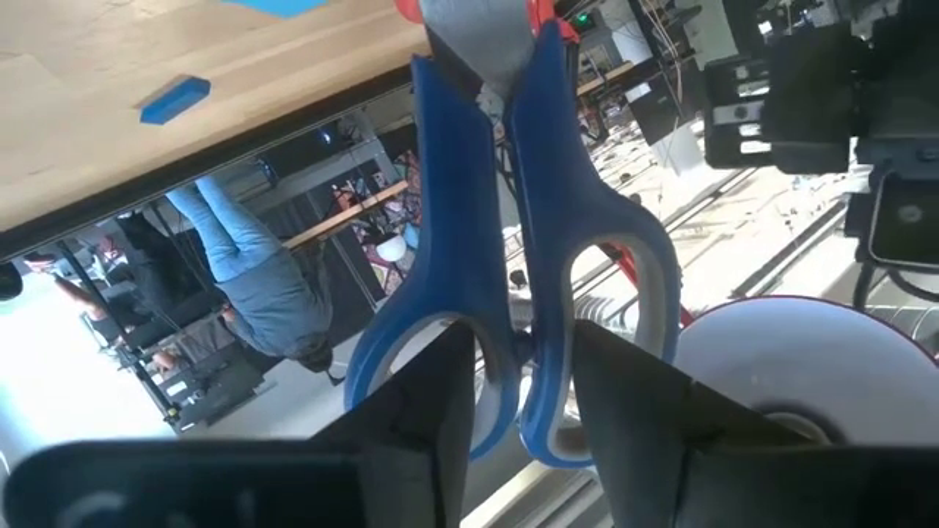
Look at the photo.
Input: Determine the 3D coordinates of the scissors in the camera frame, defined as x right, y down, z forward, and express them in inches.
Output: (0.2, -1.8, 3.9)
Input: camera frame (x right, y down, z forward): where is the small blue eraser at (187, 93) relative to the fingertip point, in inches?
Output: (-8.1, -5.4, 8.7)
